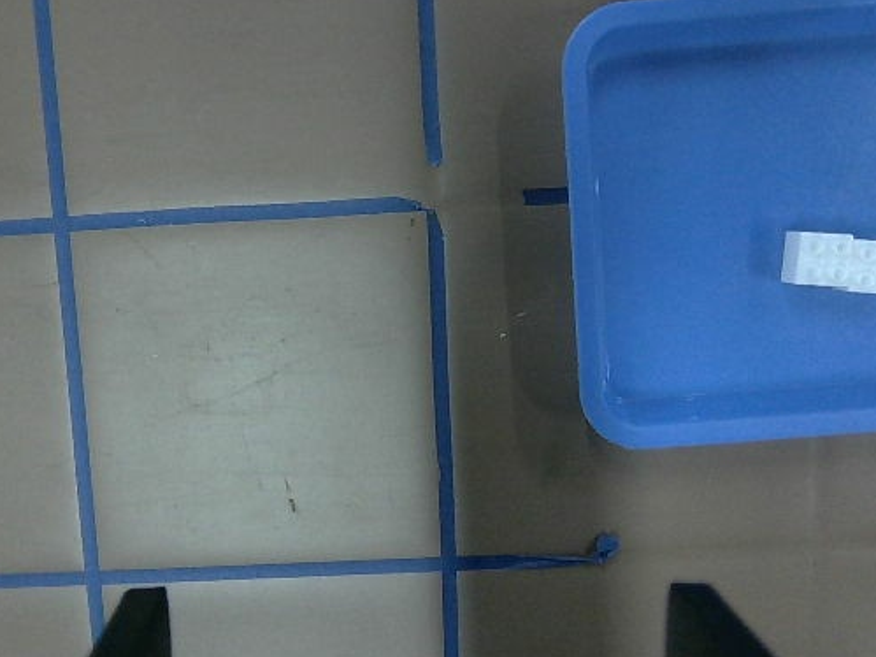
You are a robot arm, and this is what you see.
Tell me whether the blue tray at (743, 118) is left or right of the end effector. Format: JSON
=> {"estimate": "right"}
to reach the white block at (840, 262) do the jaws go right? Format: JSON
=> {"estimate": true}
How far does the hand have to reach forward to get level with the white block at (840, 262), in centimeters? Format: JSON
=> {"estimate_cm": 34.4}
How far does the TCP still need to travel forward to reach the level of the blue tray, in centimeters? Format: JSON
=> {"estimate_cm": 36.4}
